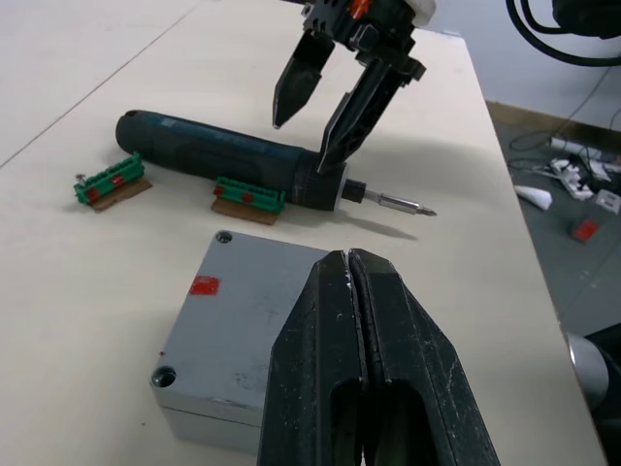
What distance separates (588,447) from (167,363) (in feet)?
0.628

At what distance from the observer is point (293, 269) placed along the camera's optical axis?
0.163 meters

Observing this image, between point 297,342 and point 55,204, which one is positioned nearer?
point 297,342

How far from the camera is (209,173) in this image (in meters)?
0.257

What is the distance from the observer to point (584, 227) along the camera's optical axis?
120.0 cm

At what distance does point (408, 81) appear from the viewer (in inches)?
8.61

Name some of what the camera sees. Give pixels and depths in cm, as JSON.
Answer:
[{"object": "flat grey lid", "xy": [255, 316], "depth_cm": 14.4}]

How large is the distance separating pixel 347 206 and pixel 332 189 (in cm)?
3.1

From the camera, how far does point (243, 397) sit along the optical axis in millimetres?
122

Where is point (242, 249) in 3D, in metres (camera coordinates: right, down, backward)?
(-0.030, 0.008, -0.167)

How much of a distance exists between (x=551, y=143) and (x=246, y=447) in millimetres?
1706

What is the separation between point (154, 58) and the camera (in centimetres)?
38.5

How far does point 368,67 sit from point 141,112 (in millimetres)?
158

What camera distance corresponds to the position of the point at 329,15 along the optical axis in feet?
0.691

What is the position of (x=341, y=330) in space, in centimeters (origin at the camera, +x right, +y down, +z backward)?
(0.5, 1.7, -6.4)

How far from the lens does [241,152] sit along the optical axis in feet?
0.799

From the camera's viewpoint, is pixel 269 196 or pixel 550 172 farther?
pixel 550 172
